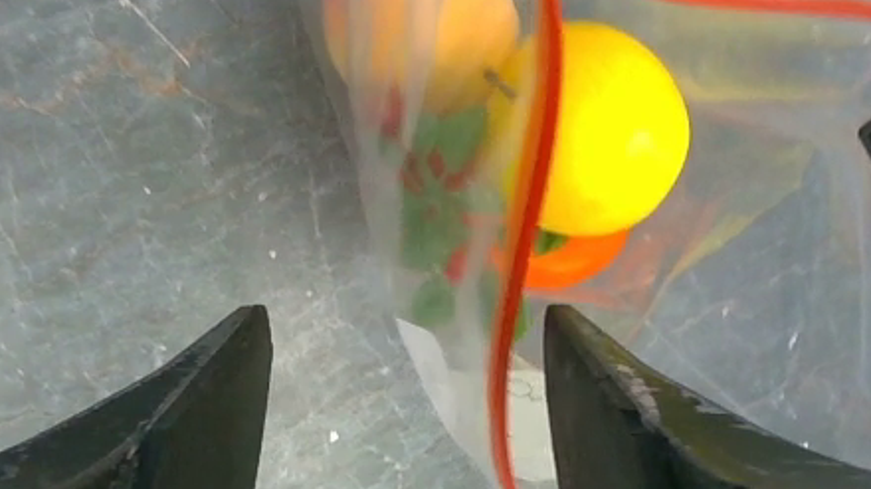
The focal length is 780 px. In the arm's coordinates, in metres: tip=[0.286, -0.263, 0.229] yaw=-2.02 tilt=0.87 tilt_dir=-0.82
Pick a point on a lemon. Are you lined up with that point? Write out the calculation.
Lemon: at (622, 145)
Where the gripper would land, going straight down: (219, 228)
Gap right in the image ≈ 0.116 m
Gap up in the image ≈ 0.036 m
Image right, in the arm's axes = (cos(yaw), sin(yaw)) = (cos(-2.02), sin(-2.02)) = (-0.434, -0.901)
Image up, in the arm's axes = (-sin(yaw), cos(yaw)) = (0.901, -0.434)
Move = gap right × image right + gap up × image up = 0.116 × (-0.434, -0.901) + 0.036 × (0.901, -0.434) = (-0.018, -0.120) m
New position = tip + move = (0.286, -0.263) + (-0.018, -0.120) = (0.268, -0.383) m
Distance to move = √((-0.018)² + (-0.120)²) = 0.121 m
Lined up (within 0.02 m)? 0.121 ≥ 0.02, so no
